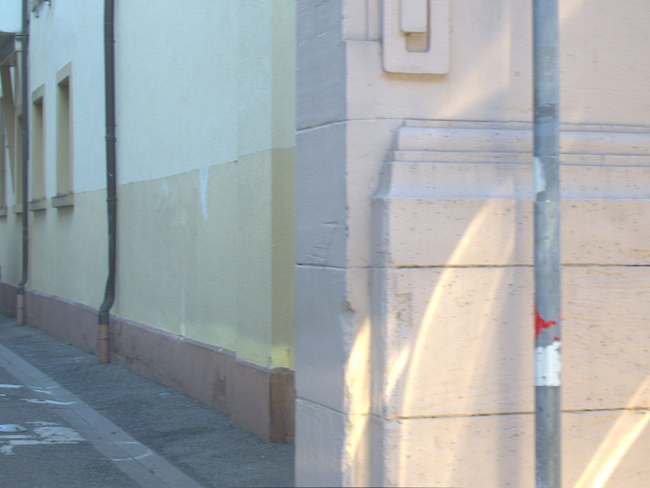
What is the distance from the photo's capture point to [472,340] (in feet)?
10.7

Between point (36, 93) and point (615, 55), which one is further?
point (36, 93)

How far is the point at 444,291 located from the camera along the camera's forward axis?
3231 millimetres

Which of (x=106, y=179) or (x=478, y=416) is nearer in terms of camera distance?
(x=478, y=416)

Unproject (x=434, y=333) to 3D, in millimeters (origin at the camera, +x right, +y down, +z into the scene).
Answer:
(254, 206, 3223)

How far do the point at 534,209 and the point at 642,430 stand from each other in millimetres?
620

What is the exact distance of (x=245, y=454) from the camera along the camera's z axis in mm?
7996

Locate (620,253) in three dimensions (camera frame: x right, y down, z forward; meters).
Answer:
(0.71, 0.02, 3.35)

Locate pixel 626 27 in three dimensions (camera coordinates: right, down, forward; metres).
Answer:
(0.76, -0.54, 3.50)

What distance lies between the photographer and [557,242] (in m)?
3.29

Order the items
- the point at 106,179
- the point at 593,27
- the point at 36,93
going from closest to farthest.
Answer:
the point at 593,27 → the point at 106,179 → the point at 36,93

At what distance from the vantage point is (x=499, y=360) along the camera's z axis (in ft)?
10.8

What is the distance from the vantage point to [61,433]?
8.91 meters

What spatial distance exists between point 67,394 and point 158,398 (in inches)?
46.7

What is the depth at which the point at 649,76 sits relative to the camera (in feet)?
11.4

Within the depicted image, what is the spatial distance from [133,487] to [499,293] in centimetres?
420

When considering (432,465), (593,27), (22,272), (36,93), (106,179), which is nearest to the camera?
(432,465)

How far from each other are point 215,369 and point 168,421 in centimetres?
82

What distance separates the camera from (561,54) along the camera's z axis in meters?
3.44

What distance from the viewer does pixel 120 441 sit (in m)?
8.75

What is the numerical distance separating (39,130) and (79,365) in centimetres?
840

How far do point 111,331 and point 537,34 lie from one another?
1081 centimetres
